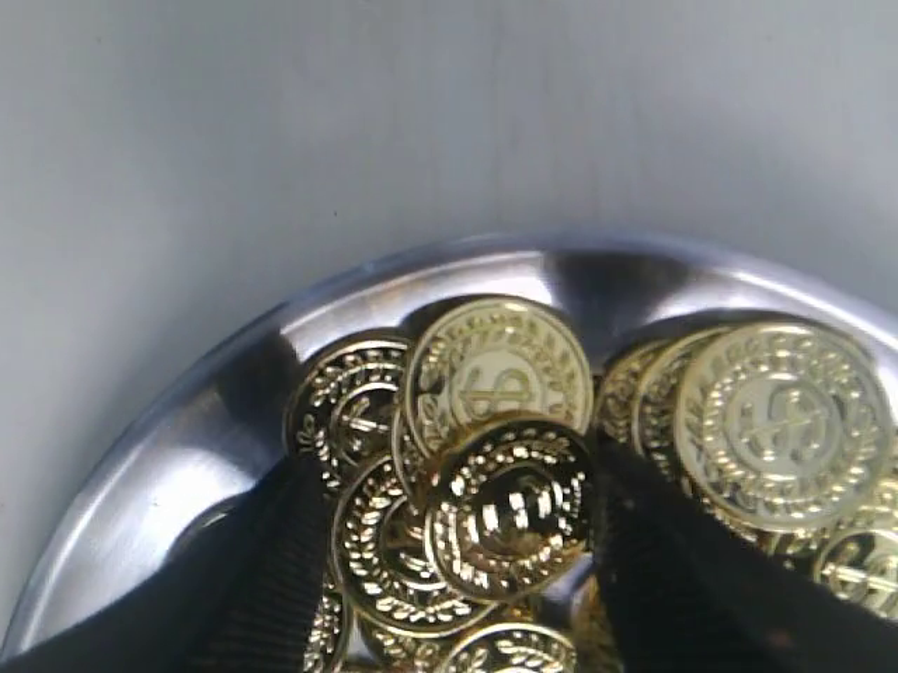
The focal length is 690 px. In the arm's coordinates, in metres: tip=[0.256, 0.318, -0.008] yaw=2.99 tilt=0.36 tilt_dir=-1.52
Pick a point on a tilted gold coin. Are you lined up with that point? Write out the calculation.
Tilted gold coin: pixel (508, 509)
Where the gripper would land: (455, 503)
Error right in the picture: about 0.009 m
Error up in the picture: about 0.000 m
Picture right, in the arm's axes = (cos(yaw), sin(yaw)) = (cos(2.99), sin(2.99)) = (-0.989, 0.151)
Picture up, in the arm's axes = (-sin(yaw), cos(yaw)) = (-0.151, -0.989)
Move = error right * picture right + error up * picture up = 0.009 * (-0.989, 0.151) + 0.000 * (-0.151, -0.989) = (-0.009, 0.001) m
Target = tip + move = (0.256, 0.318) + (-0.009, 0.001) = (0.247, 0.319) m
Distance to move = sqrt((-0.009)^2 + 0.001^2) = 0.009 m
Lined up (within 0.02 m)? 0.009 < 0.02, so yes
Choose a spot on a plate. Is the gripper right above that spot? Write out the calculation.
Plate: pixel (184, 449)
Where the gripper would land: (455, 503)
Error right in the picture: about -0.050 m
Error up in the picture: about 0.008 m
Picture right, in the arm's axes = (cos(yaw), sin(yaw)) = (cos(2.99), sin(2.99)) = (-0.989, 0.151)
Picture up, in the arm's axes = (-sin(yaw), cos(yaw)) = (-0.151, -0.989)
Move = error right * picture right + error up * picture up = -0.050 * (-0.989, 0.151) + 0.008 * (-0.151, -0.989) = (0.048, -0.015) m
Target = tip + move = (0.256, 0.318) + (0.048, -0.015) = (0.304, 0.303) m
Distance to move = sqrt(0.048^2 + (-0.015)^2) = 0.050 m
Lined up (within 0.02 m)? 0.050 >= 0.02, so no
